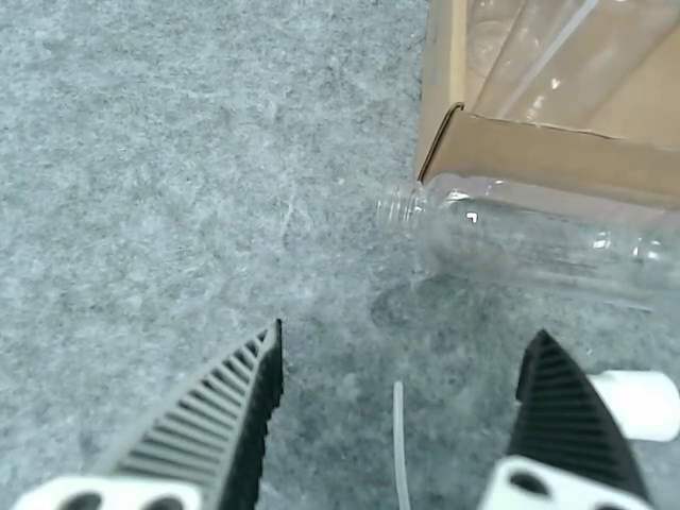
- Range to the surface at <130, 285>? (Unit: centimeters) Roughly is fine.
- 20 cm
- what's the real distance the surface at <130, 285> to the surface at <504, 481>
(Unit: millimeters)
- 174 mm
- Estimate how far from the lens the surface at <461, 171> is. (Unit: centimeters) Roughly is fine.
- 20 cm
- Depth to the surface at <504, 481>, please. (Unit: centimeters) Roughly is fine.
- 7 cm
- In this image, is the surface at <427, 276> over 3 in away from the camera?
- yes
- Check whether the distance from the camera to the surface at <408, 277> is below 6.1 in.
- no
